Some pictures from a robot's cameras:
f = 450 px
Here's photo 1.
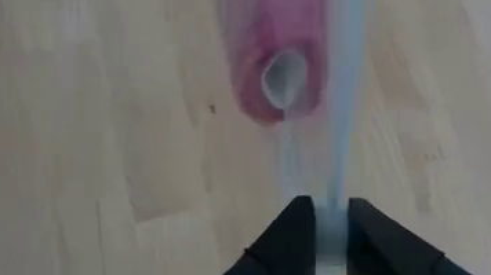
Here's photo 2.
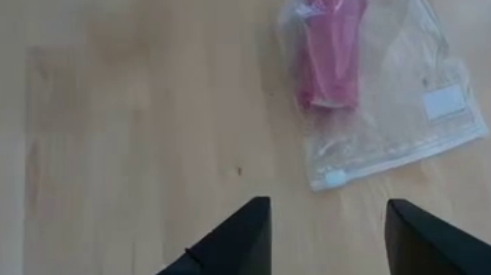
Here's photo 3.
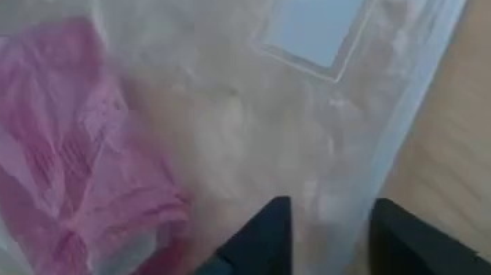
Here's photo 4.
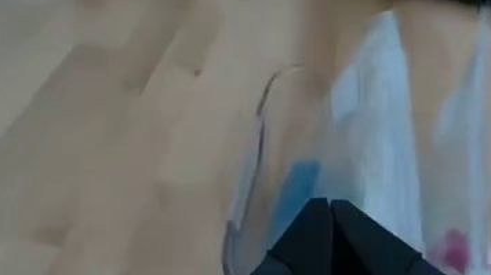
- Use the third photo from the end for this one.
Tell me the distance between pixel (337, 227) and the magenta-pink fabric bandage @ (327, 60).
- 12.5 centimetres
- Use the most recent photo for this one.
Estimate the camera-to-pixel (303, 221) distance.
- 8.9 centimetres
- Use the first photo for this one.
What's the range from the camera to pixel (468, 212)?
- 28.5 centimetres
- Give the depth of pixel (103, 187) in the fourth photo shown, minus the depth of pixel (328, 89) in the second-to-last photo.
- 21.2 centimetres
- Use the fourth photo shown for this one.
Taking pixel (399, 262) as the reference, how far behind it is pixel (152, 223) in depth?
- 25.3 centimetres
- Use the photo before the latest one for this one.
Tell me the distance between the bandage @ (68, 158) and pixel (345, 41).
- 10.9 centimetres
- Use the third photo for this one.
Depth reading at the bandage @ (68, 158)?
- 17.1 centimetres
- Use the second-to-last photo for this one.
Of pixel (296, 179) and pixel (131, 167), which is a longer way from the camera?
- pixel (131, 167)
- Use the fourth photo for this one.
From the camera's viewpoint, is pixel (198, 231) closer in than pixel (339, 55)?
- yep
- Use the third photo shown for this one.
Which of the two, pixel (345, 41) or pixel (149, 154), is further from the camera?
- pixel (149, 154)
